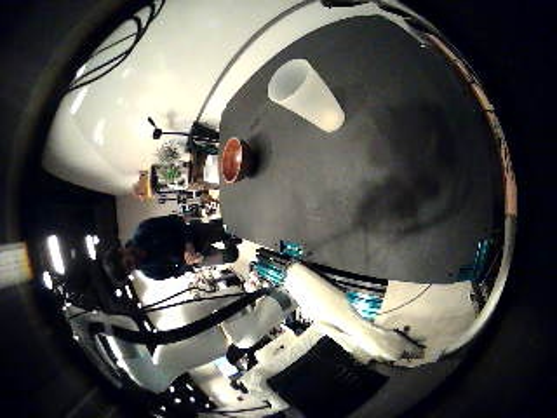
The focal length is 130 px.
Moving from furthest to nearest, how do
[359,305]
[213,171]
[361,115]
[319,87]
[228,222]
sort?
[213,171]
[228,222]
[359,305]
[361,115]
[319,87]

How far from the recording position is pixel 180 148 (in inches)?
50.31

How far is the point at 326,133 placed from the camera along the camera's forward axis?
31.6 cm

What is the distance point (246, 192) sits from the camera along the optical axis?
0.60 metres

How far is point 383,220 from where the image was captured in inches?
9.25

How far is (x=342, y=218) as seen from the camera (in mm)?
304

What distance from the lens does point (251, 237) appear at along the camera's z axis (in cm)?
59.2

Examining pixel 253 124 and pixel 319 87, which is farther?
pixel 253 124

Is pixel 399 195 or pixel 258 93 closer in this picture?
pixel 399 195

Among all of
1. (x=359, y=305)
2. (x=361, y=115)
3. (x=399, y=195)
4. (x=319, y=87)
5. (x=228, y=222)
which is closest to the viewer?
(x=319, y=87)

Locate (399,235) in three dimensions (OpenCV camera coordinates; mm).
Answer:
(249, 63, 210)

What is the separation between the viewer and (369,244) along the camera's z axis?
0.26 metres

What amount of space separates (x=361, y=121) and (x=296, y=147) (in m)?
0.20

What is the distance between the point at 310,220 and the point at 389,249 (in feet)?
0.70

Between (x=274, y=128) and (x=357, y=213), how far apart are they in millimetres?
405

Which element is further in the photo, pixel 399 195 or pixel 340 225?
pixel 340 225

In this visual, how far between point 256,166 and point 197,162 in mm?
1189

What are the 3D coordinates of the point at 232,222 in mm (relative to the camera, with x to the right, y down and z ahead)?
(-261, 94, 730)

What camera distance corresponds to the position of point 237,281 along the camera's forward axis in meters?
2.86

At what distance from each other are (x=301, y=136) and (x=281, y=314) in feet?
1.79

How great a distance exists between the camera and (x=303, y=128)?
1.198 ft

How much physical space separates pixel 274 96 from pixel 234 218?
2.033 ft

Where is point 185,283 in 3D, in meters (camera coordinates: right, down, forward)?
(-3.053, 2.544, 3.406)
